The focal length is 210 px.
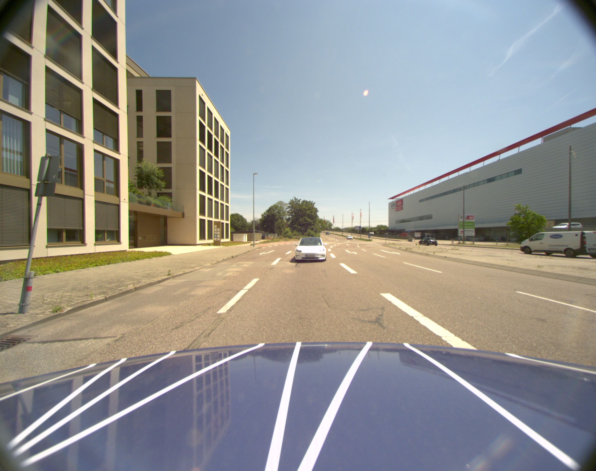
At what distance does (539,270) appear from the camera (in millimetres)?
7828

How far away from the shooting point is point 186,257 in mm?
16093

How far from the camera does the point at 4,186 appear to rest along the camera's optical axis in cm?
996

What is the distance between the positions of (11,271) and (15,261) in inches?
126

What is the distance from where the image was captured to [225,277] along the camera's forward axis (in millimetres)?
8859

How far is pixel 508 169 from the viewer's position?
6744cm

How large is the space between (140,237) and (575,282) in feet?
104

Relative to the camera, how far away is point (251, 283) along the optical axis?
299 inches

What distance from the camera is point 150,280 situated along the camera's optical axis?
8.27 metres

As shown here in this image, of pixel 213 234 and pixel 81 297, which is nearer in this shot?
pixel 81 297

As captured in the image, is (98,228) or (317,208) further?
(317,208)

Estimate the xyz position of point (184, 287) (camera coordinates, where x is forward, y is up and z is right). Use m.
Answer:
(7.49, -1.77, -4.11)

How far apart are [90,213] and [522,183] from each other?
315 feet

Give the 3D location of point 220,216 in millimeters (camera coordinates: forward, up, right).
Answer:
(37366, 3835, -14029)

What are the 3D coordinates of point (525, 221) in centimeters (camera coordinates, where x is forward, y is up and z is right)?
(3187, 250, 3446)

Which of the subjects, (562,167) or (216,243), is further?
(562,167)

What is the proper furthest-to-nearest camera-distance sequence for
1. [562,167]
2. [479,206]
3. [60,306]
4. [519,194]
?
[479,206], [519,194], [562,167], [60,306]

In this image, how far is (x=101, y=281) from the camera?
26.2 ft

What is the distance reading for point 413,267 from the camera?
10198 mm

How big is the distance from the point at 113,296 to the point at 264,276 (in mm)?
4796

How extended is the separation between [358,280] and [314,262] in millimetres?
5048

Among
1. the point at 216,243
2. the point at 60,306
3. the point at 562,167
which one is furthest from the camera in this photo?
the point at 562,167

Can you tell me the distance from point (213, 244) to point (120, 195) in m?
15.1
